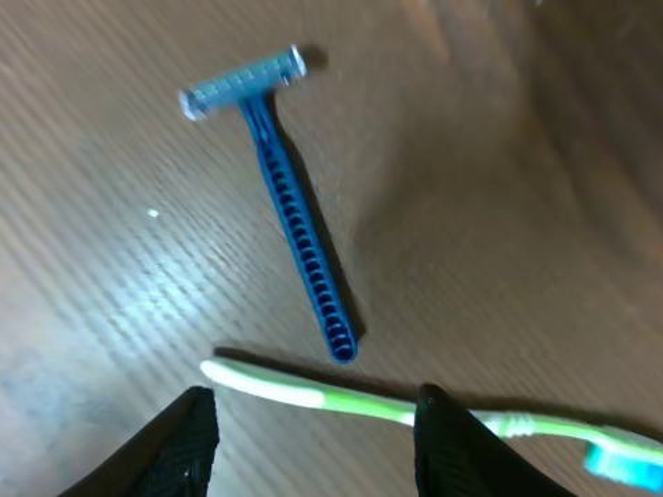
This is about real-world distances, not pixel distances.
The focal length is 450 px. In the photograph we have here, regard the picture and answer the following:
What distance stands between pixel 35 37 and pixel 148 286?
0.346 feet

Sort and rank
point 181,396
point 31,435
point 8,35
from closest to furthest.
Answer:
point 181,396
point 8,35
point 31,435

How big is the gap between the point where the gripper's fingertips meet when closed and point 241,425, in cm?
10.6

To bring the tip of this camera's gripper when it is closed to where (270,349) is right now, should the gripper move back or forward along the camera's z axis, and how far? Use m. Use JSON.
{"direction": "forward", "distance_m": 0.088}

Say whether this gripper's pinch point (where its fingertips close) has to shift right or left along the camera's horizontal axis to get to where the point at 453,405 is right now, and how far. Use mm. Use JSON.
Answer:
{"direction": "right", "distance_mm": 29}

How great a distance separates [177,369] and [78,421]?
0.173ft

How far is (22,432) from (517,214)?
9.00 inches

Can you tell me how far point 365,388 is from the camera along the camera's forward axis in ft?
0.608

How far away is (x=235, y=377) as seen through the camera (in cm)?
17.5

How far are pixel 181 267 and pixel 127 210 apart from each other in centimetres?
3.1

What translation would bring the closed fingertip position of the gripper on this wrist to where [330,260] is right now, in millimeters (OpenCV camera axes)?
(7, -29, 82)

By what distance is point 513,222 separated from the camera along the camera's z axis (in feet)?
0.575

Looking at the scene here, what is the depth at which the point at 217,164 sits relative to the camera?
0.564 feet

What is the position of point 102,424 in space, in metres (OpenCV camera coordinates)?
(-0.100, 0.077, 0.188)

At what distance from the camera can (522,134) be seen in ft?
0.559

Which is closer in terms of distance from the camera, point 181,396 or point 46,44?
point 181,396

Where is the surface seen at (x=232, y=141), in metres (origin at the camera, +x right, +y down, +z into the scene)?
(-0.038, -0.041, 0.170)

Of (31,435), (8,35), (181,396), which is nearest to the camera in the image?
(181,396)

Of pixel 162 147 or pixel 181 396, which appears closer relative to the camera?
pixel 181 396

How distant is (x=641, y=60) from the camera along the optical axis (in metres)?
0.167

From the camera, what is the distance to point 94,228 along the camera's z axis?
0.175 meters

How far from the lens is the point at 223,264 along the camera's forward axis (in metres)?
0.178

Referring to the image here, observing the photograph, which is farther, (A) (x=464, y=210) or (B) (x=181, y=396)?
(A) (x=464, y=210)

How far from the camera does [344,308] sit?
0.174m

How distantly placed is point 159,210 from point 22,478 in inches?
5.52

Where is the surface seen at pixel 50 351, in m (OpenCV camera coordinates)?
(-0.120, 0.044, 0.183)

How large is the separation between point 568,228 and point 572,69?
0.058 meters
